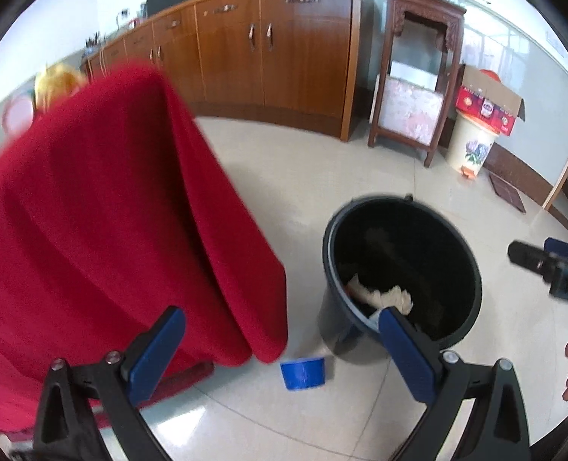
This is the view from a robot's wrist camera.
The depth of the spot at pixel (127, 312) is 14.9 centimeters.
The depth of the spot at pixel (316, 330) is 42.7 centimeters.
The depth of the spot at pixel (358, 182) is 75.6 centimeters.
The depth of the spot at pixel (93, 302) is 12.4 centimeters.
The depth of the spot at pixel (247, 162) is 83.3 centimeters.
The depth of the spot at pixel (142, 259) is 12.6 centimeters.
